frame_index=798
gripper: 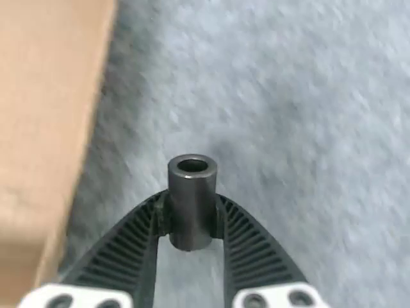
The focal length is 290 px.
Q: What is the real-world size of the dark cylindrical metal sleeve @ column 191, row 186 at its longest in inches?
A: 1.5 in.
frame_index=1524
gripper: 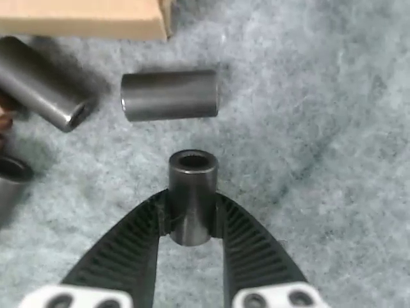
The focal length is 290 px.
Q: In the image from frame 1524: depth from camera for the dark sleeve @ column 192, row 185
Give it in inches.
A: 4.1 in.
